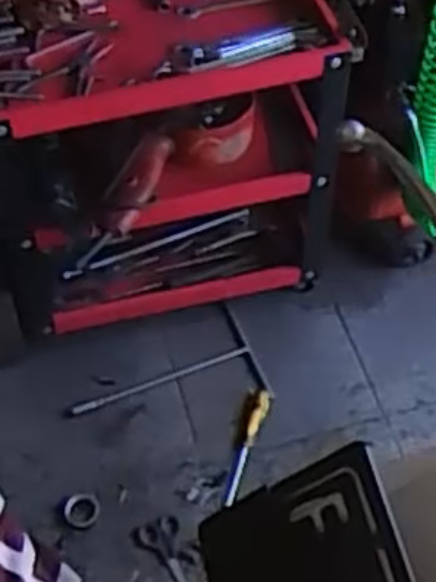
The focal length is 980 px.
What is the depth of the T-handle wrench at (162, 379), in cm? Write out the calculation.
Edge pixels: (64, 410), (268, 382)
Real size parallel to the image plane ≈ 33.2 cm
Size in pixels = √((268 - 64)² + (410 - 382)²) = 206 px
Depth = focal length × real size / size in pixels = 980 × 33.2 / 206 = 157.9 cm
